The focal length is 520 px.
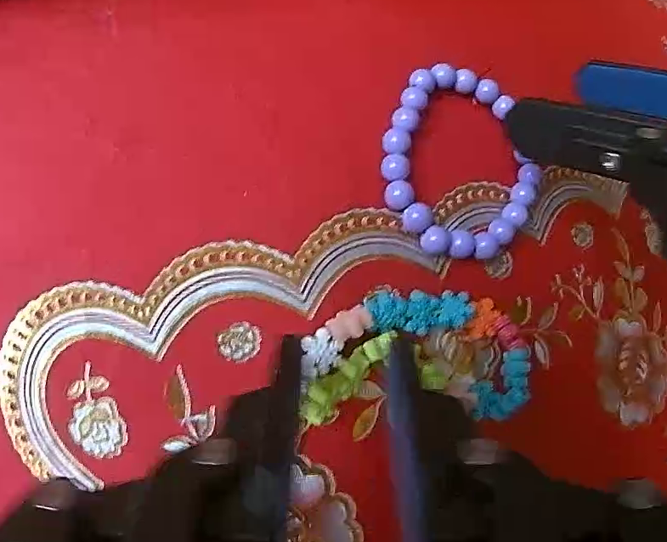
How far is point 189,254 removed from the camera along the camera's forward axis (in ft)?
0.48

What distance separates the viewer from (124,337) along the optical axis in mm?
138

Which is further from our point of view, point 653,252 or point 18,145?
point 653,252

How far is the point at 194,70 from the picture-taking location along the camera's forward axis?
158 millimetres

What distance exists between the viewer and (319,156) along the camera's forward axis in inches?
6.46

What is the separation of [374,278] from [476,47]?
0.11 metres

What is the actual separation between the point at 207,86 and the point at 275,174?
37mm

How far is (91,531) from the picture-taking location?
7.1 centimetres

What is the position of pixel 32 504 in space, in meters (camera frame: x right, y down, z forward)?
(-0.049, 0.039, 0.069)

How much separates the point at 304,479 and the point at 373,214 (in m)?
0.08

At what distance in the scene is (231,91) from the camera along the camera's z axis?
160 mm

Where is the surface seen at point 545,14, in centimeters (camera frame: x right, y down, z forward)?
(10.0, -11.8, 20.9)

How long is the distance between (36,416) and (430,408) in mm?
107

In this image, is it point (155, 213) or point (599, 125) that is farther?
point (155, 213)

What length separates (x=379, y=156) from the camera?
0.557ft

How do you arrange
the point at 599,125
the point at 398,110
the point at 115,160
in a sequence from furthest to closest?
the point at 398,110, the point at 115,160, the point at 599,125

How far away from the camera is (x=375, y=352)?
153mm

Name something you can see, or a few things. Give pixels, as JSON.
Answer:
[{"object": "purple bead bracelet", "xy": [398, 167]}, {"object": "multicoloured flower-bead bracelet", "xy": [417, 308]}]
